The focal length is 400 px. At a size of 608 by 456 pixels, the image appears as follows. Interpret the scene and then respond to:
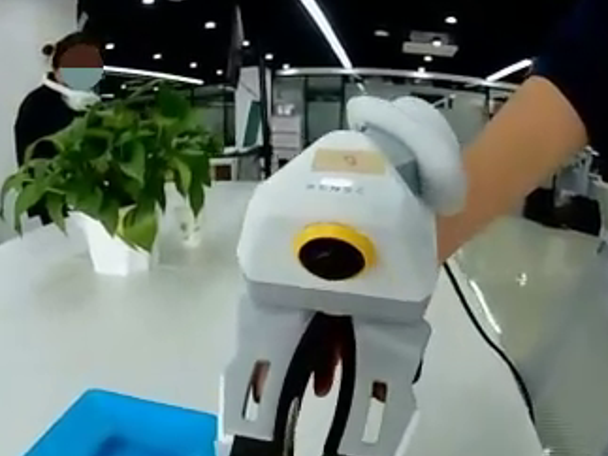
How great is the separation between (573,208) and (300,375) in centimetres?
573.8

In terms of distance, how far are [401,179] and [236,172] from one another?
3.02 meters

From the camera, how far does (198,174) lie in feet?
2.12

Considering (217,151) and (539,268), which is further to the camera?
(539,268)

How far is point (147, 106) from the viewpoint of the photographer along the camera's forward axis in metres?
0.64

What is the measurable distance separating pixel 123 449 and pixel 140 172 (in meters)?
0.37

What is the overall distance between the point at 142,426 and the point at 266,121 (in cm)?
187.7

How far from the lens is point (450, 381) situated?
37.8 cm

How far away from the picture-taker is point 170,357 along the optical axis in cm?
41.8

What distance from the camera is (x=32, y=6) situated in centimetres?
247.4

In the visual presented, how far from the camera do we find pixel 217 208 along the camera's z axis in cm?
124.0

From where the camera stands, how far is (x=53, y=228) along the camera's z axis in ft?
3.47

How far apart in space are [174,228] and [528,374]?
86.3cm

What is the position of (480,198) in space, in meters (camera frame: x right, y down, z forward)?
(0.115, -0.022, 0.241)

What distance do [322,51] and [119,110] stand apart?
559.6 centimetres

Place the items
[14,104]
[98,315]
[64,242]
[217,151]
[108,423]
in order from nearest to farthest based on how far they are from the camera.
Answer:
[108,423]
[98,315]
[217,151]
[64,242]
[14,104]

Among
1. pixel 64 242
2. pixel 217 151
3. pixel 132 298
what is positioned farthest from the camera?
pixel 64 242

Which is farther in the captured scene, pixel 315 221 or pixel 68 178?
pixel 68 178

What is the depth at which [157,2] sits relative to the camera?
3.77m

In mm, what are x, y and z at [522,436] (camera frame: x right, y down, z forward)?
(205, 179, 287)

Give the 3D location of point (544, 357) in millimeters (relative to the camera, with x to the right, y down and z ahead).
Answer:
(270, 130, 365)

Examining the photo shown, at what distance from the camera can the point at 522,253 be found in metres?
3.77

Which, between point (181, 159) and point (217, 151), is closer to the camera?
point (181, 159)
